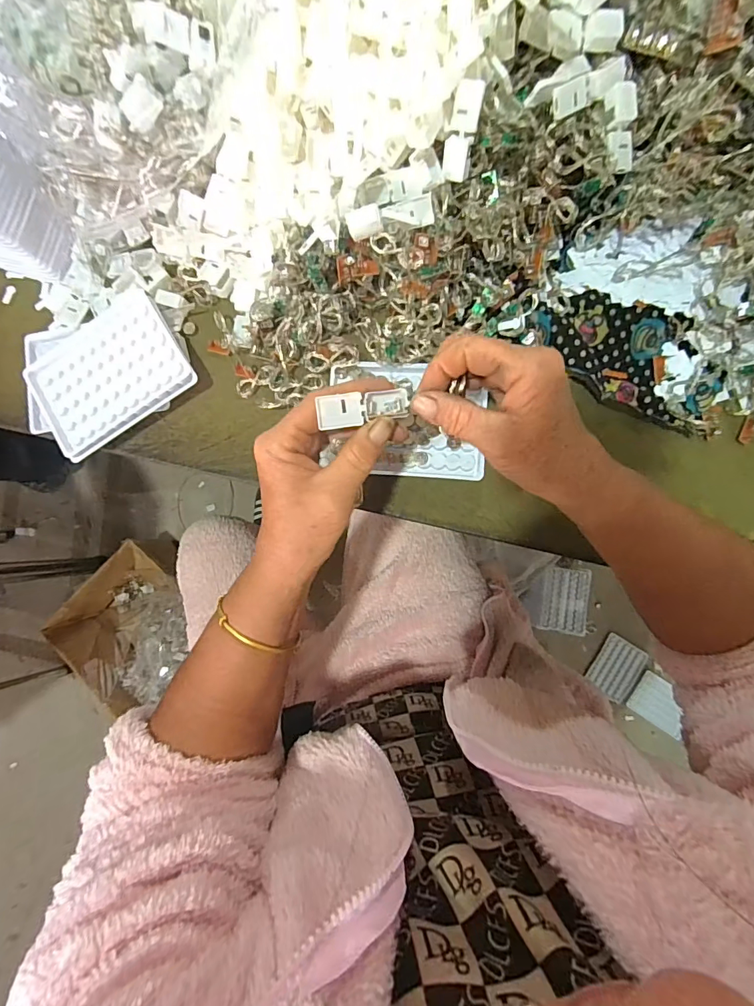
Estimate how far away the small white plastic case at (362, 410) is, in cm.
27.2
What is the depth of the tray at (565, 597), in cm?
87.9
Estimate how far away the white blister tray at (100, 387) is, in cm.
38.7
